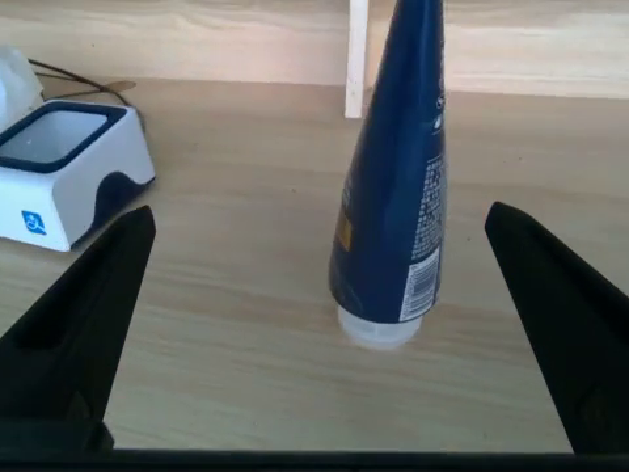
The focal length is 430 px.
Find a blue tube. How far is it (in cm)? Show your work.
Location: (395, 197)
Edge pixels: (350, 169), (446, 178)
Size in the image = √((446 − 350)² + (178 − 169)²) = 96 px
Physical size ≈ 3.6 cm
Depth = focal length × physical size ÷ size in the image = 430 × 3.6 ÷ 96 = 16.1 cm
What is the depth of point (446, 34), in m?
0.484
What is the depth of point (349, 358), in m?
0.234
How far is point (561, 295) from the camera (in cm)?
9.1
